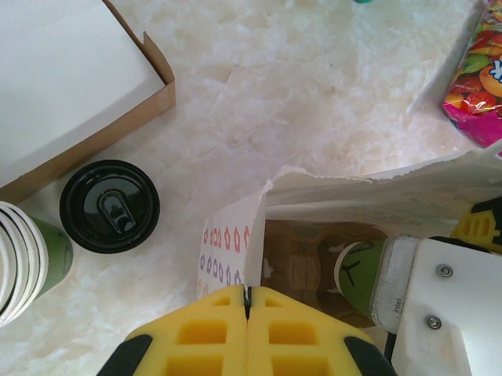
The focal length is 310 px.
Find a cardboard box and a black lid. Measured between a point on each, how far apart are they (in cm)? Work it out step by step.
Cardboard box: at (28, 183), depth ≈ 28.1 cm
Black lid: at (110, 203), depth ≈ 30.9 cm
Difference in the image plane ≈ 6.8 cm
Depth difference = 30.9 − 28.1 = 2.8 cm
Straight-line distance = √(difference in the image plane² + depth difference²) = √(6.8² + 2.8²) = 7.4 cm
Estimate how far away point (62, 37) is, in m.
0.316
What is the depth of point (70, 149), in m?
0.275
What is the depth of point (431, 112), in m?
0.433
